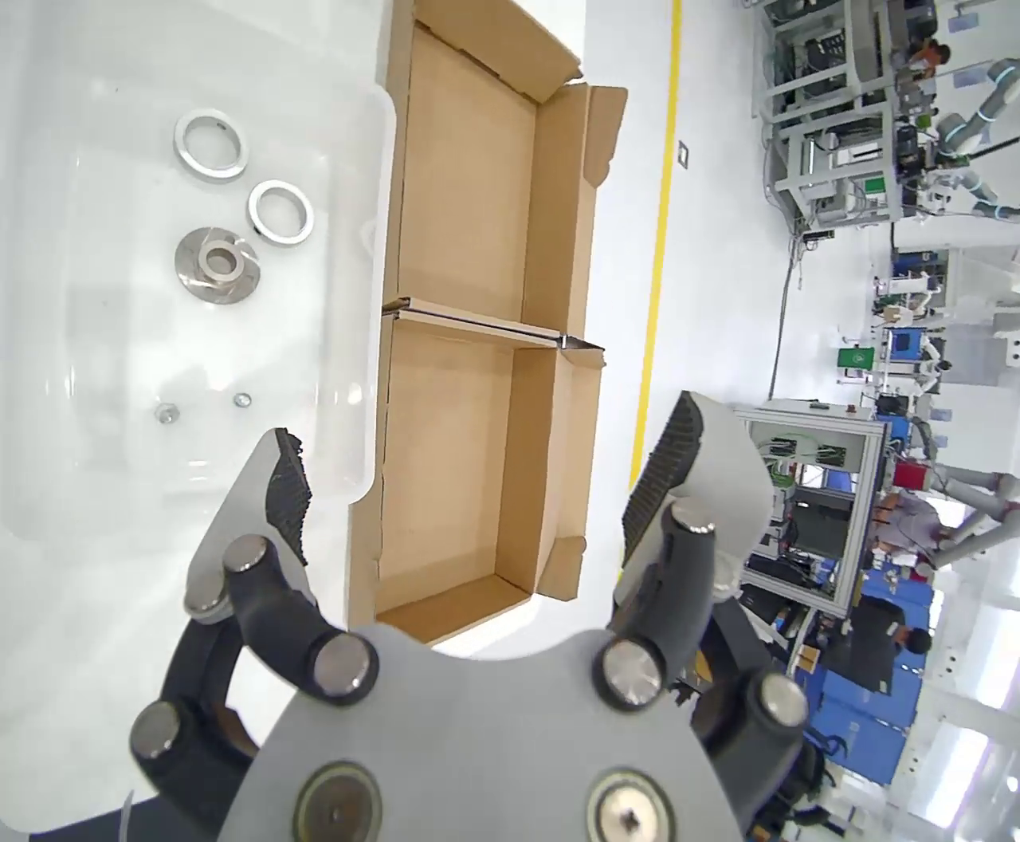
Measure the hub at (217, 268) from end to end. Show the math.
Actual span ≈ 5.8 cm
Endpoints: (217, 227), (217, 304)
Apparent span = 304 - 227 = 77 px
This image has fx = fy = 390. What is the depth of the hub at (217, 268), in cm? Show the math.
Distance from the camera = focal length · actual span / apparent span = 390 · 5.8 / 77 = 29.4 cm
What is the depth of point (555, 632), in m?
1.801
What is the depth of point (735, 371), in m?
2.814
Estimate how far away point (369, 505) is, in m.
0.344
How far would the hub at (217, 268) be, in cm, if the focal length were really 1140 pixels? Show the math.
Distance from the camera = focal length · actual span / apparent span = 1140 · 5.8 / 77 = 85.9 cm
